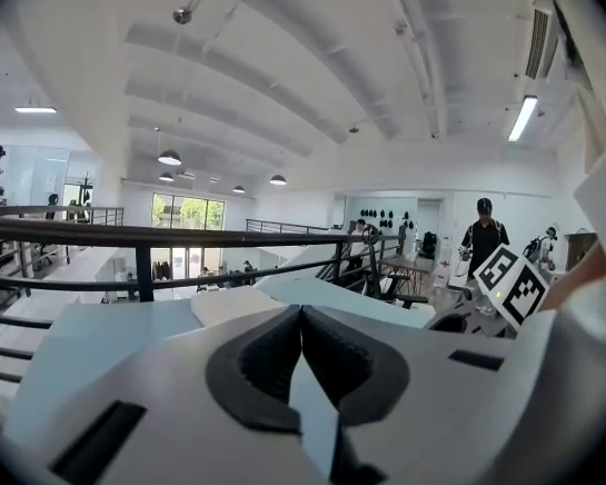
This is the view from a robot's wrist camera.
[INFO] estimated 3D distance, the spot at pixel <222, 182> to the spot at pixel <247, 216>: 167 cm
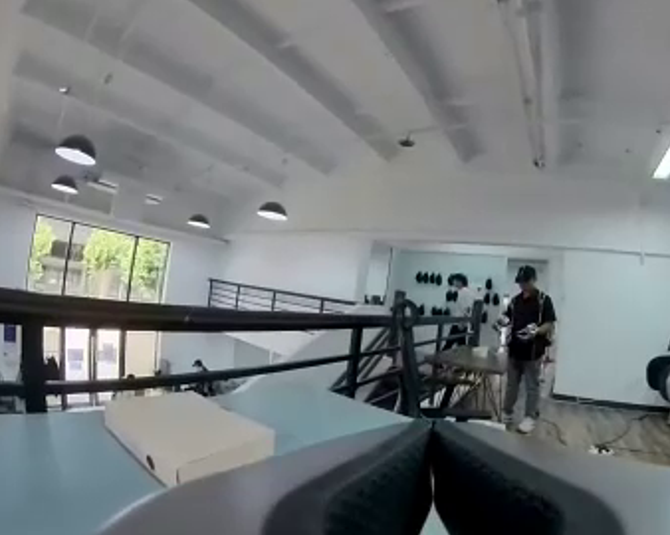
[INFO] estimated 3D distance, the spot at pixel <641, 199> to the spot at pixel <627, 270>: 112 cm
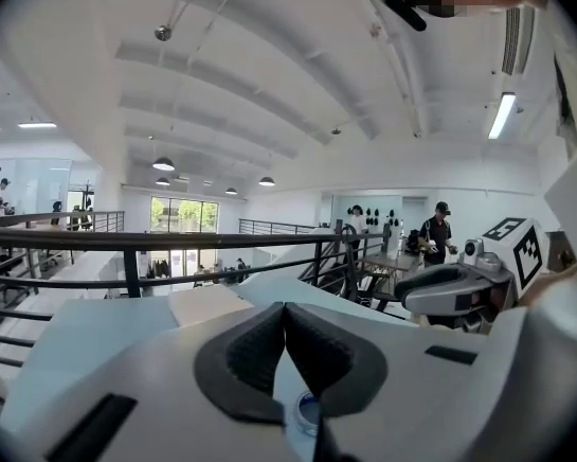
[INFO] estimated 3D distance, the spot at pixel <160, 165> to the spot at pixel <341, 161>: 484 cm
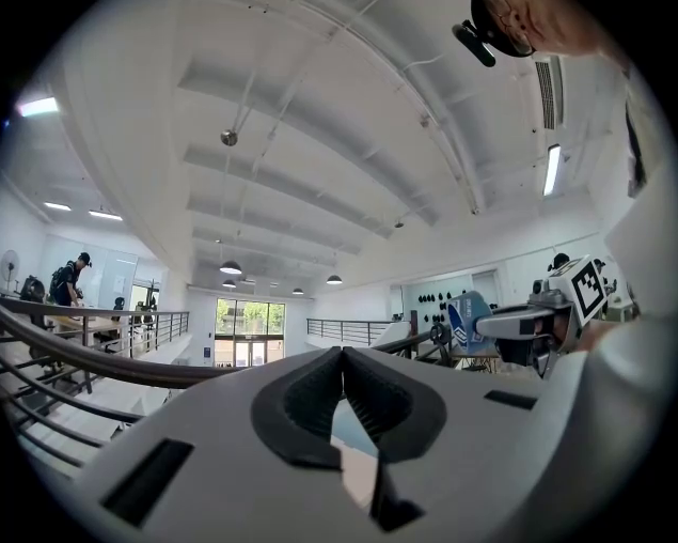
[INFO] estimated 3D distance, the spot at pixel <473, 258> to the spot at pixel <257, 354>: 877 cm
